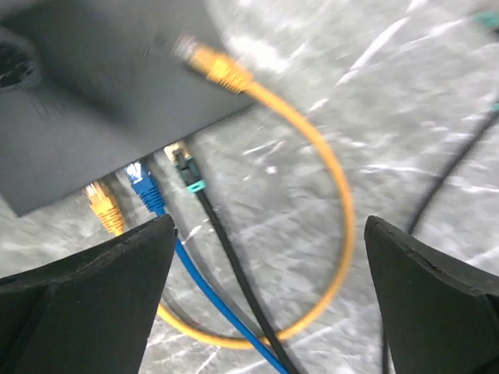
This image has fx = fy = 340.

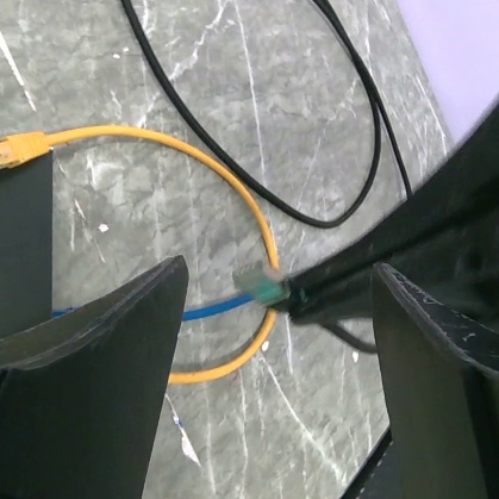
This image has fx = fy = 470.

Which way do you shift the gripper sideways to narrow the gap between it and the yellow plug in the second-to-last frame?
left

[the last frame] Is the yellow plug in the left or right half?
left

